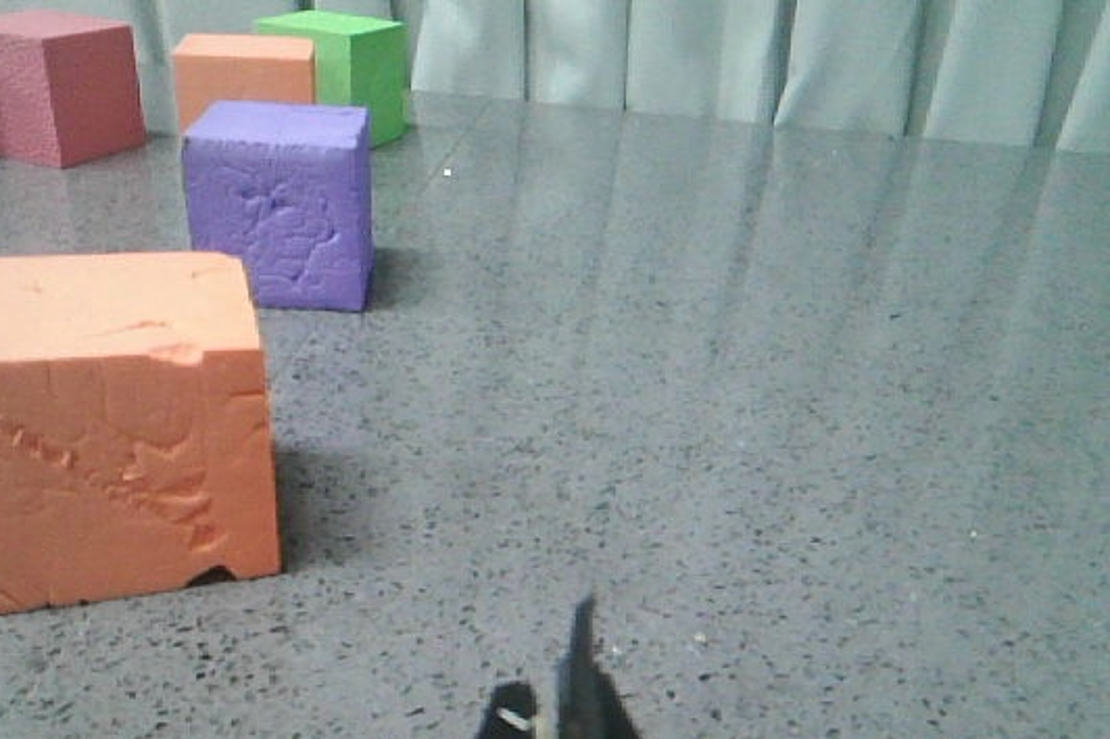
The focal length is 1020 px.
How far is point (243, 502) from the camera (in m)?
0.228
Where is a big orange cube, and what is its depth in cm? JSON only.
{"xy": [94, 380], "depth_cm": 20.4}
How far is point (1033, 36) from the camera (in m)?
0.665
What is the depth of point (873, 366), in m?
0.369
